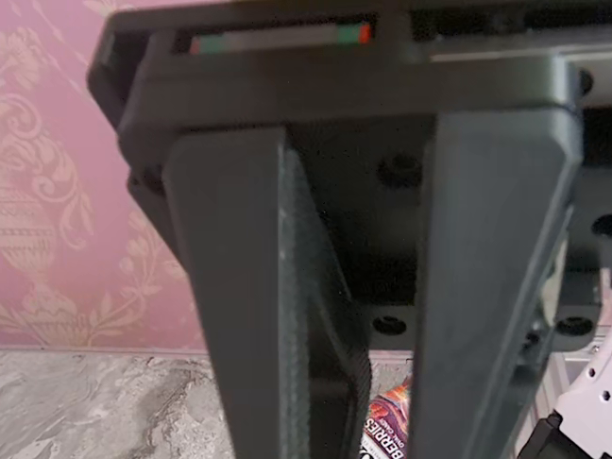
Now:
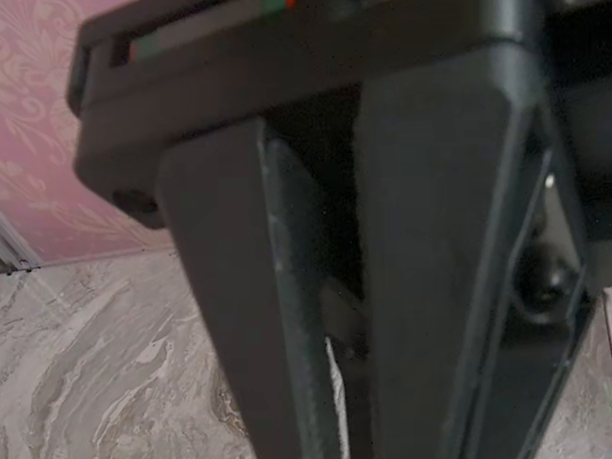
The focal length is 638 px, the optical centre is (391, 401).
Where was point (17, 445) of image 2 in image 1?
out of view
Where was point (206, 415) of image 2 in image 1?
out of view
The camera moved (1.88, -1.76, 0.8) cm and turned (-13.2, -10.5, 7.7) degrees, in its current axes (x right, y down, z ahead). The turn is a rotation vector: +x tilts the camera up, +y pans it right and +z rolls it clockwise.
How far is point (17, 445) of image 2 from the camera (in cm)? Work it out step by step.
In image 1: out of view, so can't triangulate
Depth by eye ≈ 64.2 cm
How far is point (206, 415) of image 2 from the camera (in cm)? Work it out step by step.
In image 1: out of view, so can't triangulate
Depth by eye ≈ 60.8 cm
